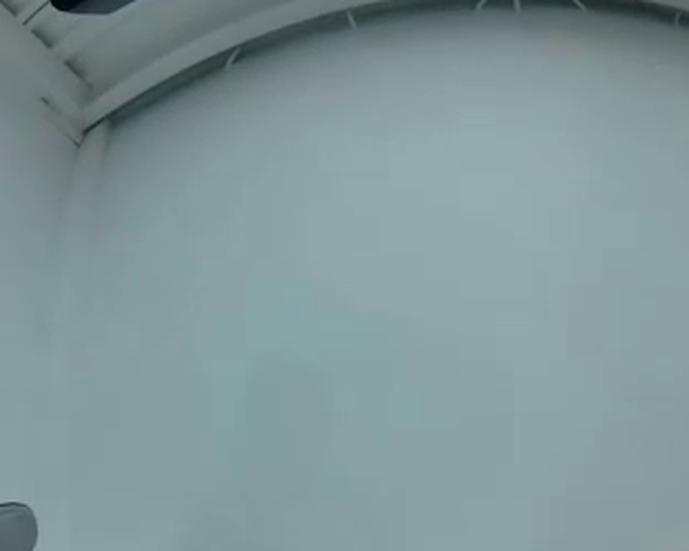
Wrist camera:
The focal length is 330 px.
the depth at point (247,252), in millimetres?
939 mm

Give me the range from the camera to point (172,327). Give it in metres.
0.848 m

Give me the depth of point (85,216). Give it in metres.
1.197 m

